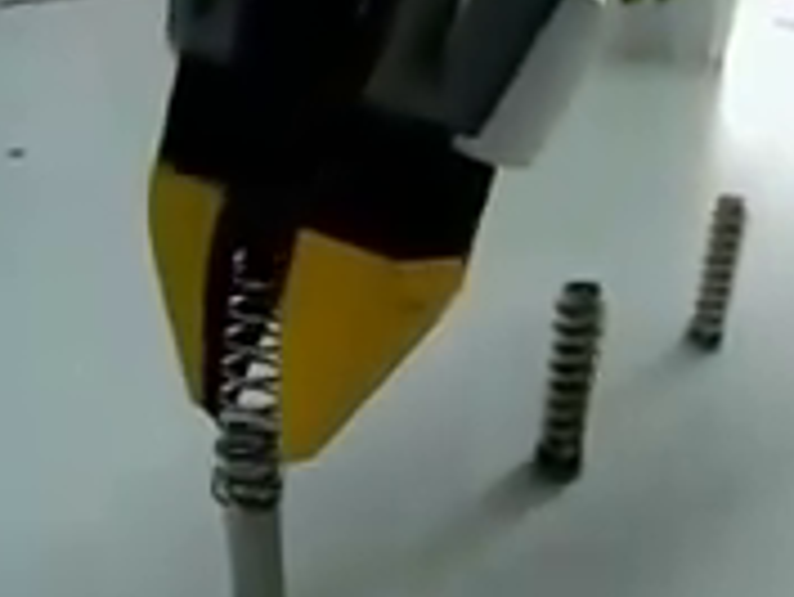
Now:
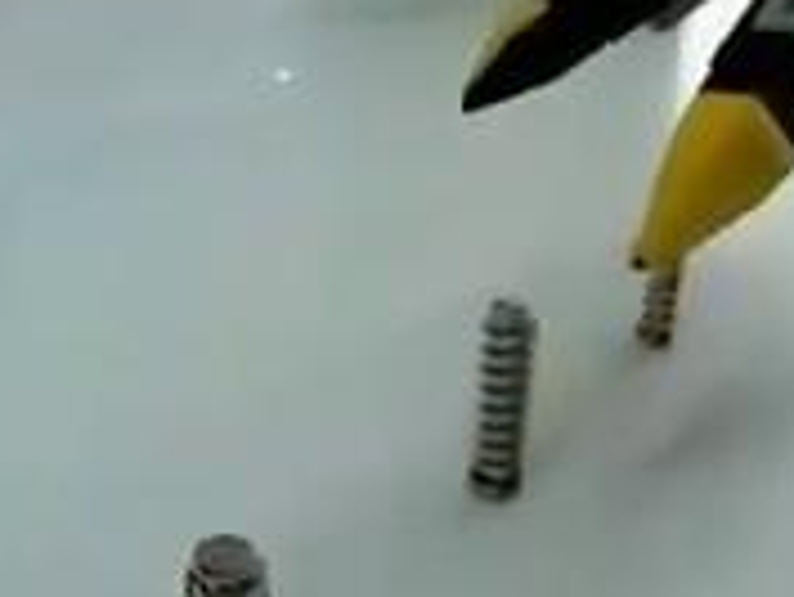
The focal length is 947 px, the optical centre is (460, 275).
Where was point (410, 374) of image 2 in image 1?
[459, 369]
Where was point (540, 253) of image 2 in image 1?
[584, 262]
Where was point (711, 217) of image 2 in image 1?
moved
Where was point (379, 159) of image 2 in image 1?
hidden
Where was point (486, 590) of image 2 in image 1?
[535, 568]
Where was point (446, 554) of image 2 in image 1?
[495, 534]
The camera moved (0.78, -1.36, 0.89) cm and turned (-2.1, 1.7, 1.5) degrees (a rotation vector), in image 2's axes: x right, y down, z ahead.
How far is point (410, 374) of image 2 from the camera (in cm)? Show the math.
In image 1: (459, 369)
Lens distortion: small
Corrected for the turn = (459, 369) rotated by (2.1, -1.7, -1.5) degrees = (433, 334)
Shift in y = 334 - 374 = -40 px
Pixels from centre = 334 - 275 = 59 px
Depth = (focal length × move down - pixels from centre × move ahead) / shift = (947 × (-1.36) - 59 × 0.89) / (-40) = (-1287.92 - 52.51) / (-40) = -1340.43 / (-40) = 33.5 cm
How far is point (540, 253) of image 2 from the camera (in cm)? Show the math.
In image 1: (584, 262)
Lens distortion: small
Corrected for the turn = (584, 262) rotated by (2.1, -1.7, -1.5) degrees = (555, 224)
Shift in y = 224 - 253 = -29 px
Pixels from centre = 224 - 275 = -51 px
Depth = (focal length × move down - pixels from centre × move ahead) / shift = (947 × (-1.36) - (-51) × 0.89) / (-29) = (-1287.92 - (-45.39)) / (-29) = -1242.53 / (-29) = 42.8 cm
